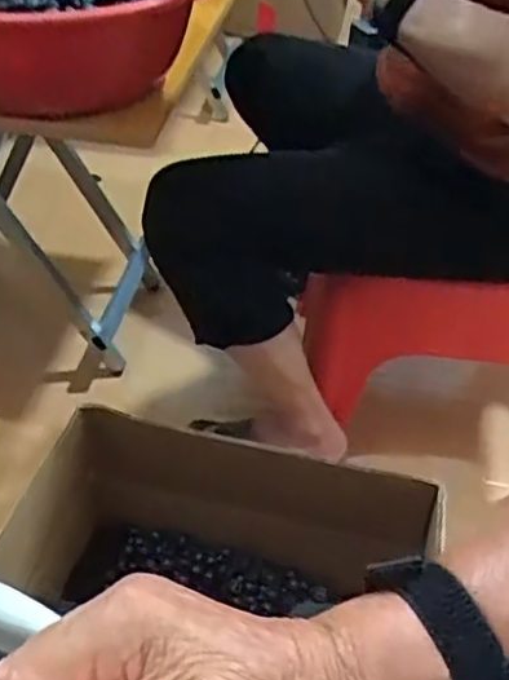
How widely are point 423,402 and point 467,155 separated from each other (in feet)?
1.684

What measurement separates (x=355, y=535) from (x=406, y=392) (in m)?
0.438

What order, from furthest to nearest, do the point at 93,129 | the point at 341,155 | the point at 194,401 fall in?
the point at 194,401, the point at 341,155, the point at 93,129

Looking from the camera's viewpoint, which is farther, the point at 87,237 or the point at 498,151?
the point at 87,237

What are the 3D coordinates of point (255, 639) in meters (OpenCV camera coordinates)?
(0.000, 0.100, 0.258)

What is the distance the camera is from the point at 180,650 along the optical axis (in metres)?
0.242

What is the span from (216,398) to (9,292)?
1.502 feet

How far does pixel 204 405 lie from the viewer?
1179mm

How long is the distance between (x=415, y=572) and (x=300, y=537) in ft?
1.941

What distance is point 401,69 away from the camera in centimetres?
82.8

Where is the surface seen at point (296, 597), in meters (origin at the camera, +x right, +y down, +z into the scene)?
(0.051, 0.311, 0.937)

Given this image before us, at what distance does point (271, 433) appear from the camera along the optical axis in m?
1.085

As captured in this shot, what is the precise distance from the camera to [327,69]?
109.5 centimetres

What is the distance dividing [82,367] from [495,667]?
1010 millimetres

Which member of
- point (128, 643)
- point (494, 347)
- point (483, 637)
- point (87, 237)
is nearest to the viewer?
point (128, 643)

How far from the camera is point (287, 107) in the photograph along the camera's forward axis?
1159 mm

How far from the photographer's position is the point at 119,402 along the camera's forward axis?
4.010 feet

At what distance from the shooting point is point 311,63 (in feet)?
3.607

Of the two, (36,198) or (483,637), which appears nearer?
(483,637)

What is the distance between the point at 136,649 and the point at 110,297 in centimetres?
115.9

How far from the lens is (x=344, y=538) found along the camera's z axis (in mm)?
846

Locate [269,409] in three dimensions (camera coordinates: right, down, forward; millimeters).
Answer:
(20, 94, 1072)

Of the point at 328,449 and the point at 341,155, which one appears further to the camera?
the point at 328,449
